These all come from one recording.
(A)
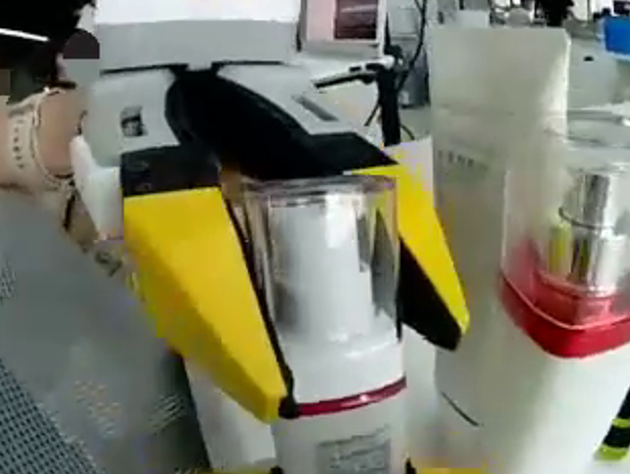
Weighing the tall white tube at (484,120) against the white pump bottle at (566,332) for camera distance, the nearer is the white pump bottle.
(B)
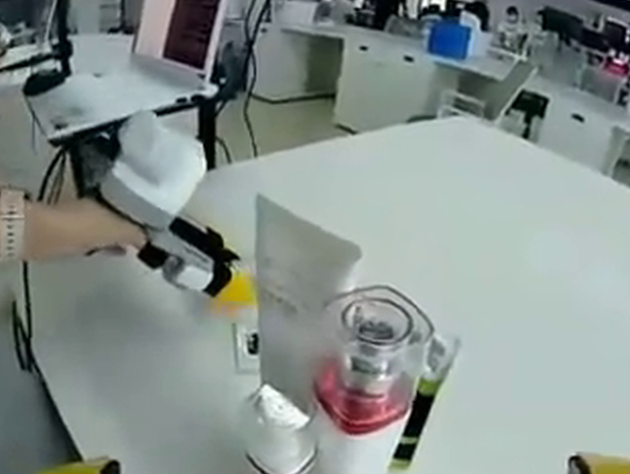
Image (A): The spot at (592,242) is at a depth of 8 cm.
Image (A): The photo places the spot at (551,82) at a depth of 9 cm.
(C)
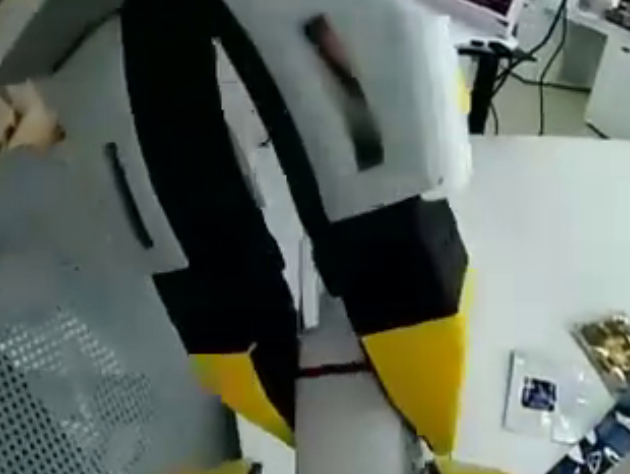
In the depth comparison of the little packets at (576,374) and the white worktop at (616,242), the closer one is the little packets.
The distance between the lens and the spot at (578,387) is 23 cm.
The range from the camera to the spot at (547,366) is 24 cm.
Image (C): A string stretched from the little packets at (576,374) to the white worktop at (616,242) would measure 19 cm.
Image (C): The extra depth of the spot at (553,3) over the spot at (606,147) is 214 cm.
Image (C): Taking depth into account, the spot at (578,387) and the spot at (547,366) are 3 cm apart.
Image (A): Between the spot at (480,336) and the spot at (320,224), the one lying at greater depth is the spot at (480,336).
